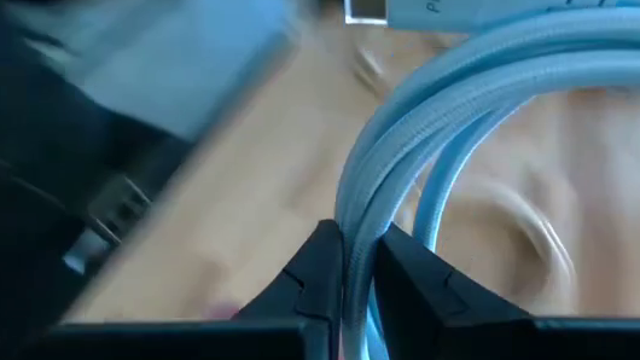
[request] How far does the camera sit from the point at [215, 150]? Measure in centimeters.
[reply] Roughly 44 cm from the viewpoint.
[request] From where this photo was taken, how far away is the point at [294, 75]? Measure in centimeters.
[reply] Approximately 51 cm.
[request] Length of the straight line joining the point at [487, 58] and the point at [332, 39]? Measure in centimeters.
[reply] Best guess: 51 cm.
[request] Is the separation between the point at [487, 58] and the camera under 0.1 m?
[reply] Yes.
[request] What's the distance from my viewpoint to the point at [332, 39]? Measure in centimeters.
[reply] It's about 56 cm away.
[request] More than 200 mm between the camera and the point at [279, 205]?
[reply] Yes.
